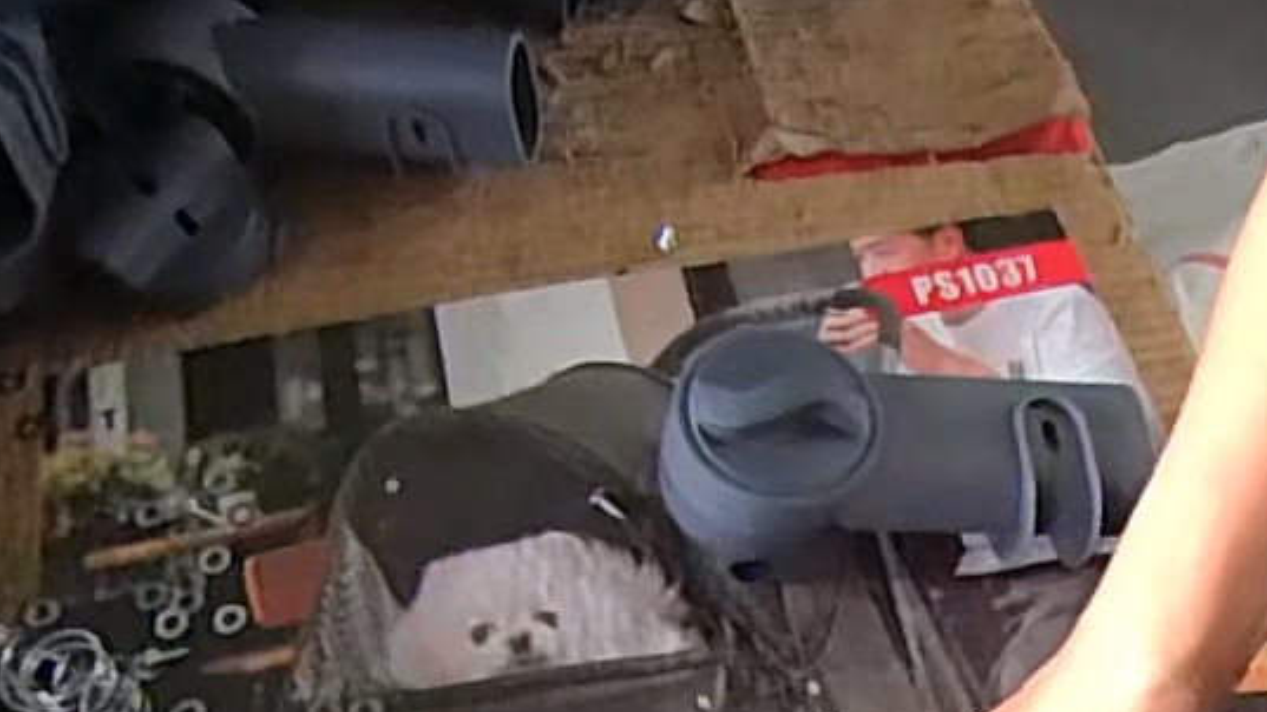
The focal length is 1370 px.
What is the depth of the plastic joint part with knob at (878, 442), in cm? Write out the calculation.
Opposite edges: (658, 454), (1156, 445)
Actual size ~ 16.6 cm
Apparent size = sqrt((1156 - 658)**2 + (454 - 445)**2) = 498 px
Distance from the camera = focal length * actual size / apparent size = 1370 * 16.6 / 498 = 45.7 cm
